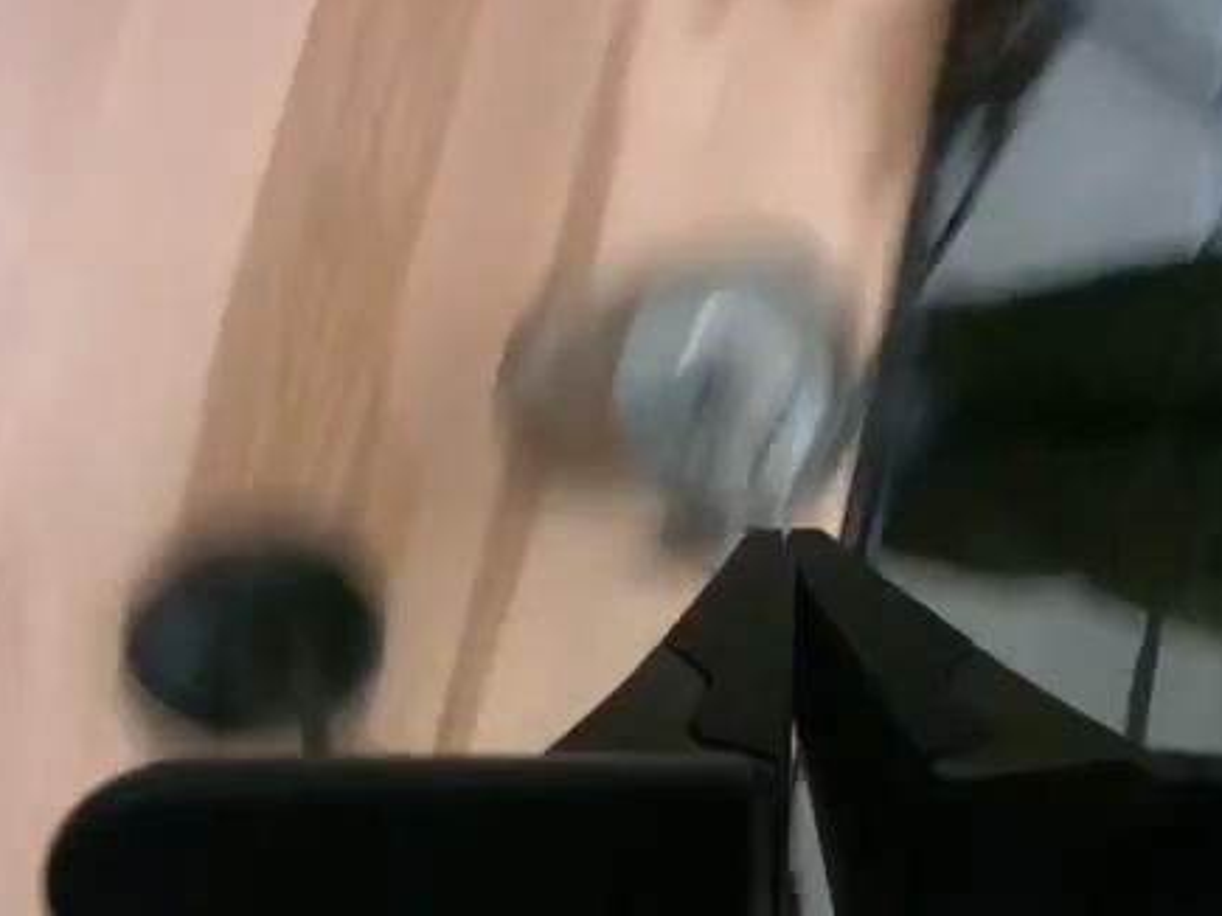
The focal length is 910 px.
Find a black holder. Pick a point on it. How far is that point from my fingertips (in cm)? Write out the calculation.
Where the fingertips would meet: at (794, 578), depth ≈ 11.0 cm
Black holder: at (257, 639), depth ≈ 25.8 cm
Ahead = object depth − fingertip depth = 25.8 − 11.0 = 14.8 cm
Right of the fingertips ≈ -13.9 cm
Down from the fingertips ≈ 4.4 cm
Distance = √(ahead² + right² + down²) = √(14.8² + (-13.9)² + 4.4²) = 20.8 cm
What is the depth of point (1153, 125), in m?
1.89
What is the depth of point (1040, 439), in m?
0.93
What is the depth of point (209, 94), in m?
0.25
